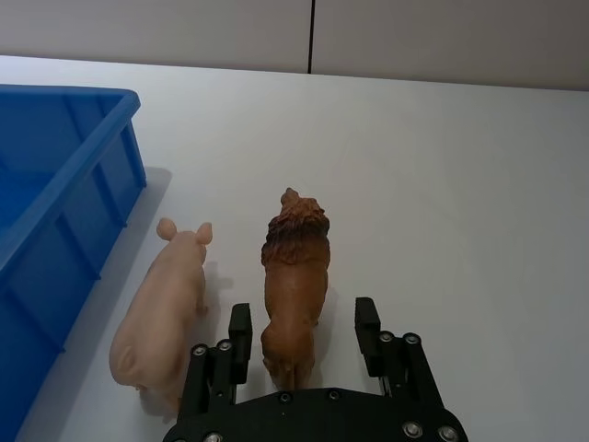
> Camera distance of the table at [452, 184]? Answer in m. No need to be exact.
0.31 m
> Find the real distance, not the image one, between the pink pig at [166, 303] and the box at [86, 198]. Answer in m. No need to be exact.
0.09 m
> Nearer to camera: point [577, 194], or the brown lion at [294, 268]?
the brown lion at [294, 268]
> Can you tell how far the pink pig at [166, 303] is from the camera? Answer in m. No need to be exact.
0.15 m
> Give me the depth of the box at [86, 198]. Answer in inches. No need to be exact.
8 in
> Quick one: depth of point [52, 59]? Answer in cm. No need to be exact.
49 cm
